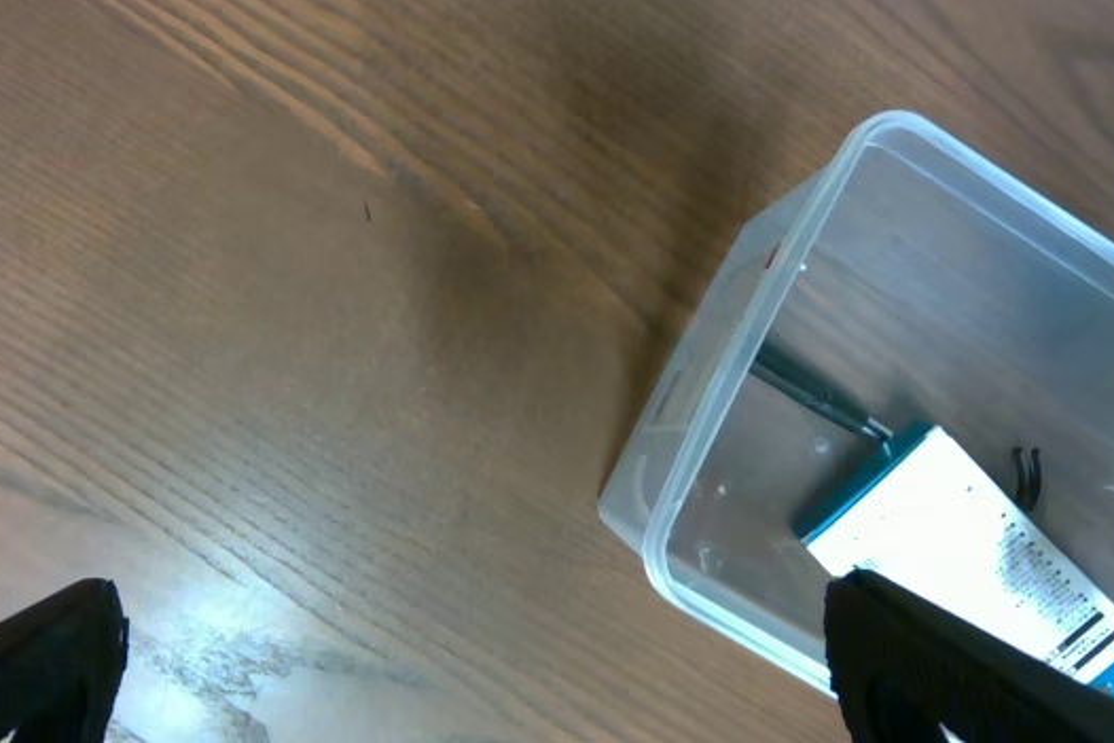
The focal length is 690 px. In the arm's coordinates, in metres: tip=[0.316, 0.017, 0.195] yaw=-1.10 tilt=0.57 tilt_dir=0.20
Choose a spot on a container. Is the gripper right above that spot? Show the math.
Container: pixel (981, 318)
Where the gripper would land: (416, 482)
Gap right in the image ≈ 0.283 m
Gap up in the image ≈ 0.082 m
Image right, in the arm's axes = (cos(yaw), sin(yaw)) = (cos(-1.10), sin(-1.10)) = (0.454, -0.891)
Image up, in the arm's axes = (-sin(yaw), cos(yaw)) = (0.891, 0.454)
Move = gap right · image right + gap up · image up = 0.283 · (0.454, -0.891) + 0.082 · (0.891, 0.454) = (0.202, -0.215) m
New position = tip + move = (0.316, 0.017) + (0.202, -0.215) = (0.518, -0.198) m
Length of the move = √(0.202² + (-0.215)²) = 0.295 m
Lined up (within 0.02 m)? 0.295 ≥ 0.02, so no
